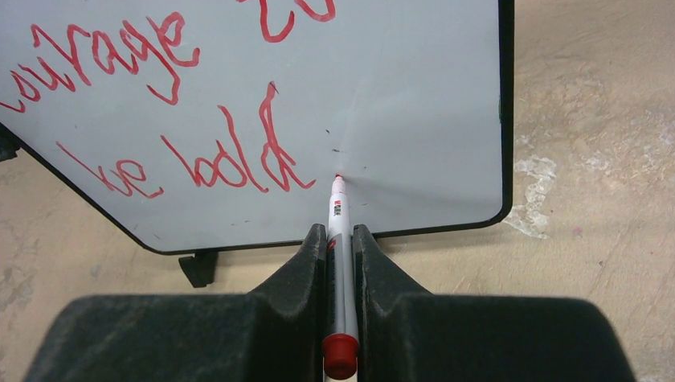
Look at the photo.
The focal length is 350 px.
**Question:** What's the range from the camera to the whiteboard @ [415, 118]?
A: 115 mm
B: 174 mm
C: 263 mm
**Answer:** B

**Question:** Say the depth of the tabletop @ [608, 158].
A: 226 mm
B: 379 mm
C: 135 mm
**Answer:** A

**Question:** Checking: how far is the tabletop @ [608, 158] from the whiteboard @ [415, 118]?
A: 213 mm
B: 152 mm
C: 300 mm
D: 108 mm
**Answer:** B

**Question:** Is it the case that the spot at [47, 21] is closer to the camera than the marker @ [338, 231]?
A: No
B: Yes
**Answer:** A

**Question:** distance camera the spot at [328, 277]
A: 56 mm
B: 204 mm
C: 107 mm
D: 30 mm
**Answer:** C

**Question:** For the spot at [175, 211] and the spot at [620, 327], which is farther from the camera?
A: the spot at [620, 327]
B: the spot at [175, 211]
**Answer:** B

**Question:** Distance of the spot at [499, 310] from the lens?
**Answer:** 33 mm

**Question:** Camera distance of the spot at [524, 261]?
A: 119 mm
B: 424 mm
C: 224 mm
**Answer:** C

